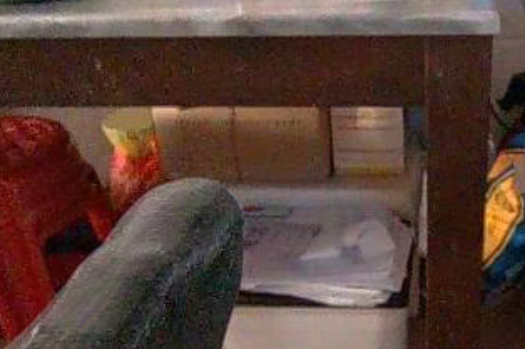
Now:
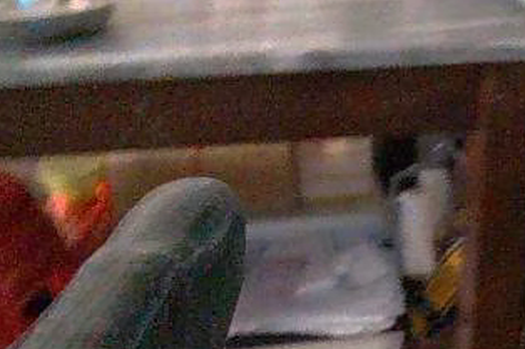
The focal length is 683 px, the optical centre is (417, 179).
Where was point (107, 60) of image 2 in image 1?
[61, 19]
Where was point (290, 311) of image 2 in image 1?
[293, 275]
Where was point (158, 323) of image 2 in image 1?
on the gripper
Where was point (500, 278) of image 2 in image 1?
[454, 262]
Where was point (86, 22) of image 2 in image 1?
out of view
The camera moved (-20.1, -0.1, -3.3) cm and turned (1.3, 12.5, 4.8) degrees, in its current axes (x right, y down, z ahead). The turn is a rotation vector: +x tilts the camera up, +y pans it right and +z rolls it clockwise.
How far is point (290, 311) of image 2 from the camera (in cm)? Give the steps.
Same point in image 1: (293, 275)
Lens distortion: small
With the camera's turn undone = (293, 275) rotated by (-1.3, -12.5, -4.8) degrees = (139, 315)
Shift in x = 139 - 290 = -151 px
Pixels from centre = 139 - 417 = -278 px
Depth = (focal length * move right - pixels from centre * move ahead) / shift = (683 * (-20.1) - (-278) * (-3.3)) / (-151) = (-13728.3 - 917.4) / (-151) = -14645.7 / (-151) = 97.0 cm
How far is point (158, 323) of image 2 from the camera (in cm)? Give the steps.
Same point in image 1: it moves with the camera, so can't triangulate
Depth: about 7.0 cm
